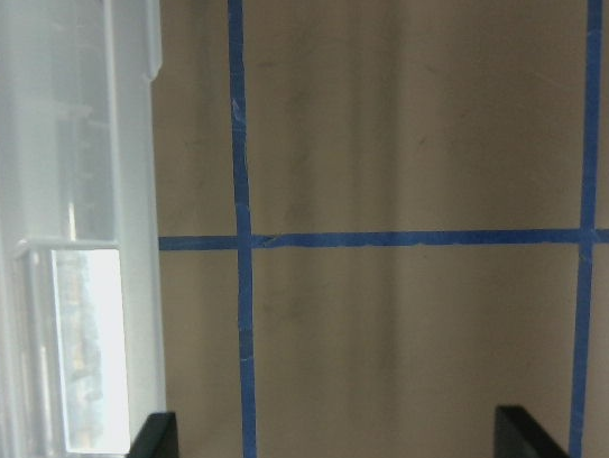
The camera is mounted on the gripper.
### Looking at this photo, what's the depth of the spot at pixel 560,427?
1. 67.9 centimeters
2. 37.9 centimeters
2. 37.9 centimeters

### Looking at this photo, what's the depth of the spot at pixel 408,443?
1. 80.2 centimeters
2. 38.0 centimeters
2. 38.0 centimeters

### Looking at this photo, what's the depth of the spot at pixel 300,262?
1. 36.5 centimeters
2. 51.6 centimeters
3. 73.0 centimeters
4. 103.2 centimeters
1. 36.5 centimeters

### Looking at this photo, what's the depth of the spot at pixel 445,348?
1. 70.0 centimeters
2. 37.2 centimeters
2. 37.2 centimeters

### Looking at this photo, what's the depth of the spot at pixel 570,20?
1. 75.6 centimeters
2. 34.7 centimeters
2. 34.7 centimeters

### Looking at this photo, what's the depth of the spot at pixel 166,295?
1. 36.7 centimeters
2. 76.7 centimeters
1. 36.7 centimeters

